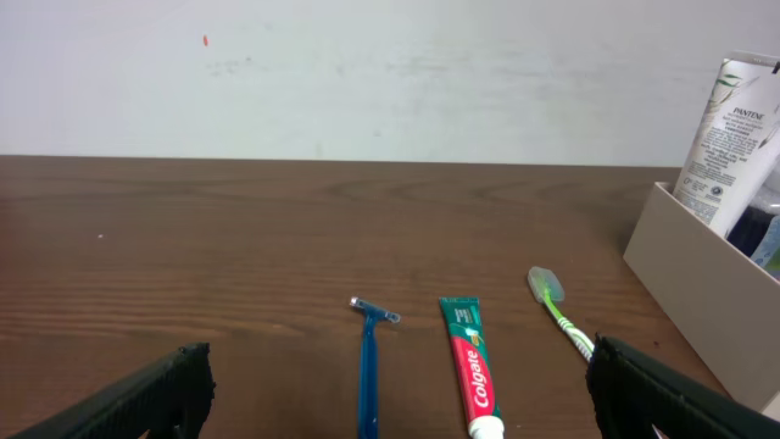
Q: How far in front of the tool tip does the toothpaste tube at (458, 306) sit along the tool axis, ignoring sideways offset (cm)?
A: Approximately 20.3 centimetres.
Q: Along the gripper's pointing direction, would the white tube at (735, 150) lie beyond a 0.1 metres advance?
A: yes
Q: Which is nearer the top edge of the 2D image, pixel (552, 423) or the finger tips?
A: The finger tips are nearer the top of the 2D image than pixel (552, 423).
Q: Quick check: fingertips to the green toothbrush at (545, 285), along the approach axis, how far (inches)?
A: Looks like 9.1 inches.
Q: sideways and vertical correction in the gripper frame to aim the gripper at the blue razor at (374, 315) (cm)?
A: To line the gripper up with the blue razor at (374, 315) in its own frame, it should move 1.4 centimetres left and 14.9 centimetres down.
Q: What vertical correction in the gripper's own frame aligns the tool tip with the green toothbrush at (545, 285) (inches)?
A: The gripper's vertical error to the green toothbrush at (545, 285), expressed in its own frame, is 5.7 inches down.
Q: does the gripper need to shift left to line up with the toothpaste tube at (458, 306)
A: no
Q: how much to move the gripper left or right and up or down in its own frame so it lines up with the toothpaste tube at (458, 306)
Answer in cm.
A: In the tool frame, pointing the fingers straight at the toothpaste tube at (458, 306) calls for a shift of 5.8 centimetres right and 14.5 centimetres down.
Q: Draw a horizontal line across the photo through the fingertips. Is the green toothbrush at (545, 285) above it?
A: Yes.
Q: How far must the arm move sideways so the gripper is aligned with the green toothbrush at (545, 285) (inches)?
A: 5.6 inches right to line up with the green toothbrush at (545, 285).
